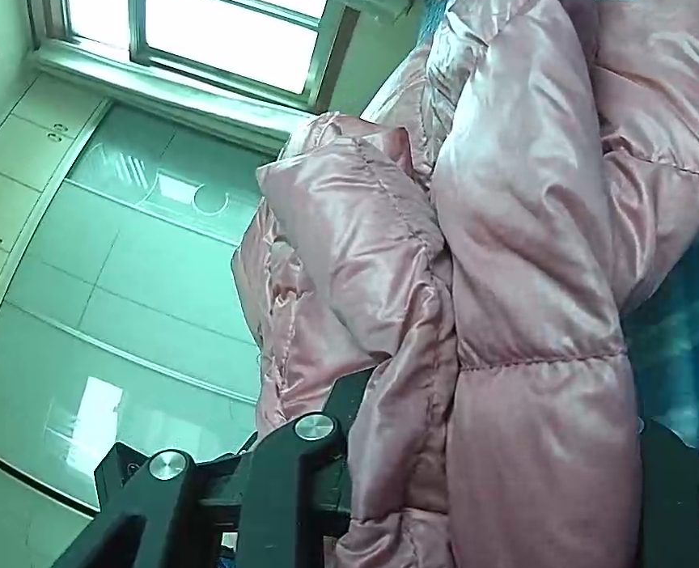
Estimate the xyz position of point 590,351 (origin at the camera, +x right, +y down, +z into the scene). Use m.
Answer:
(0.038, 0.012, 0.073)

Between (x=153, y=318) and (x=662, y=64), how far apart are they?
8.045 feet

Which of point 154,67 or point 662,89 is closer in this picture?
point 662,89

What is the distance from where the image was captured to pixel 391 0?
5.307 feet

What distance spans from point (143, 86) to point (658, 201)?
9.427 feet

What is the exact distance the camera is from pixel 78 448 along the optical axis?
1965mm

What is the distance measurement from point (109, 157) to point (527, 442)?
2.953 metres

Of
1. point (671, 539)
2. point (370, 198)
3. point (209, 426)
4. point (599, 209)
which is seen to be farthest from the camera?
point (209, 426)

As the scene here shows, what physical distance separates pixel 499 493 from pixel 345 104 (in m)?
2.525

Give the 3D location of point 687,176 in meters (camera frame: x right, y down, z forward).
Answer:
(0.071, -0.021, 0.086)

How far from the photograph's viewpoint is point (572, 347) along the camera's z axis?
7.4 cm

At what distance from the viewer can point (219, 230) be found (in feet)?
8.406

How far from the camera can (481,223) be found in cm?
8.5

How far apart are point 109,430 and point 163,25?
2067 mm

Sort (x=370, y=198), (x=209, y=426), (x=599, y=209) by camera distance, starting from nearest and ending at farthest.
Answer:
(x=599, y=209), (x=370, y=198), (x=209, y=426)

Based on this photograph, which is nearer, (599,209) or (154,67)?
(599,209)

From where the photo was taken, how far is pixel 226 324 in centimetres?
238.1

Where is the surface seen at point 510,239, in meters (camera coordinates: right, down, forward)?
(0.027, -0.007, 0.080)

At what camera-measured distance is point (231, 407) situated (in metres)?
2.235

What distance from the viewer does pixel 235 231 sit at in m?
2.585

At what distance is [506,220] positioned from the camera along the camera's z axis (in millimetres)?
81

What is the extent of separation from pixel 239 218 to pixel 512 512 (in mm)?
2649

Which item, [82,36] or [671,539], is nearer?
[671,539]
